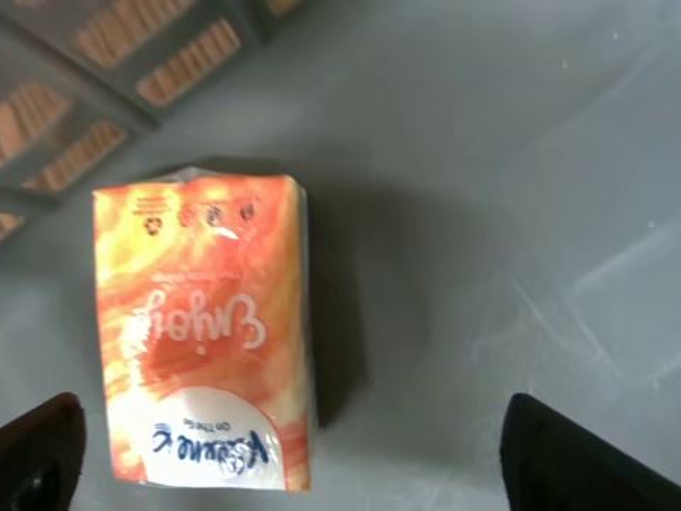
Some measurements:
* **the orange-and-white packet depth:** 11.1 centimetres
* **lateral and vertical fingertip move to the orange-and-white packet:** left by 2.0 centimetres, up by 2.7 centimetres
